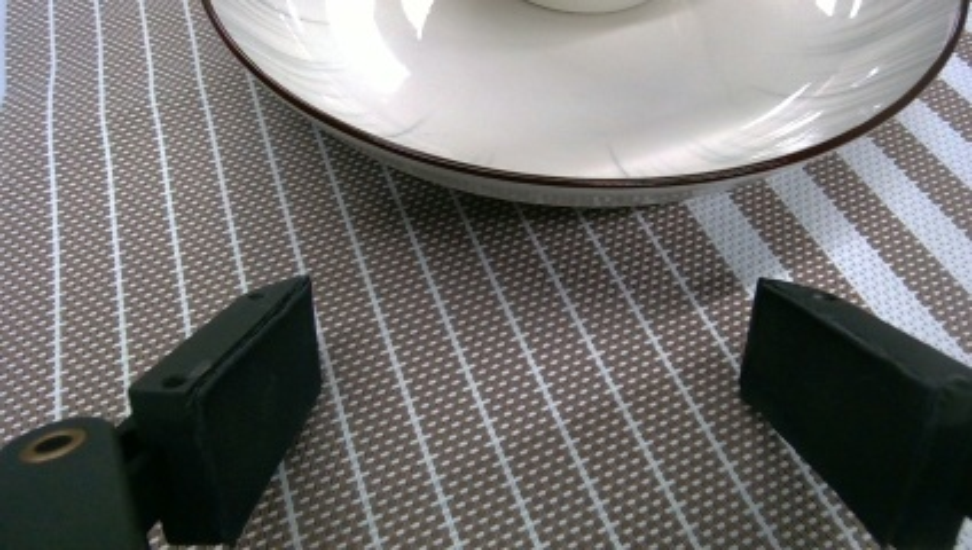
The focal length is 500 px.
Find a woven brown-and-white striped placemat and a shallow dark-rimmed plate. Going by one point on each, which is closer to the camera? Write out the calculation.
Woven brown-and-white striped placemat: pixel (459, 344), depth: about 10.2 cm
Shallow dark-rimmed plate: pixel (574, 104), depth: about 12.5 cm
Depths: 10.2 < 12.5
Closer to the camera: woven brown-and-white striped placemat
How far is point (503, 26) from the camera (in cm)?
13.8
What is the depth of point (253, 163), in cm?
12.3
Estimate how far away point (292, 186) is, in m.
0.120
